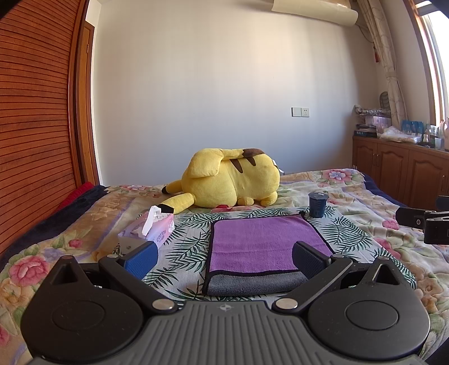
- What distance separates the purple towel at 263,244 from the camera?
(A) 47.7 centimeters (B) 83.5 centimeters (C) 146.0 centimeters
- A
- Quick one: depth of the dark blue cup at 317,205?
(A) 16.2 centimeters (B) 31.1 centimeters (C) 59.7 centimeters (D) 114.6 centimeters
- C
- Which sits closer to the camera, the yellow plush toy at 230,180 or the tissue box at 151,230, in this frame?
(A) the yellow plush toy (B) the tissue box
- B
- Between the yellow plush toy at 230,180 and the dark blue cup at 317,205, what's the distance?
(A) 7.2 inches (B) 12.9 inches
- B
